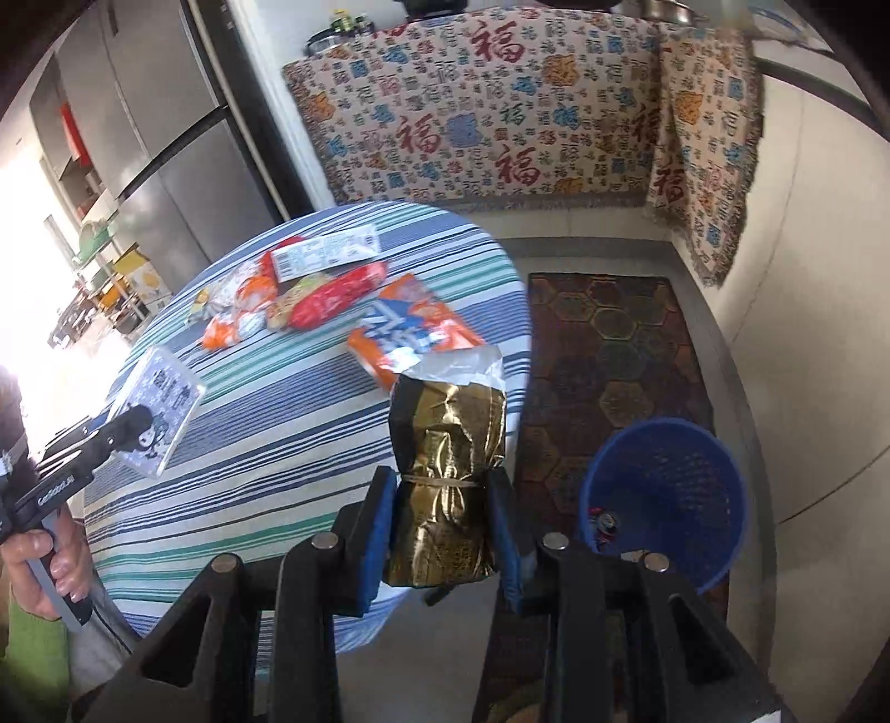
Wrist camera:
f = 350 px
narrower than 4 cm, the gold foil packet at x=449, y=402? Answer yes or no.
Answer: Yes.
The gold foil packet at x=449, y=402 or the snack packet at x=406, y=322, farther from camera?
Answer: The snack packet.
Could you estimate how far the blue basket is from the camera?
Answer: 44.5 cm.
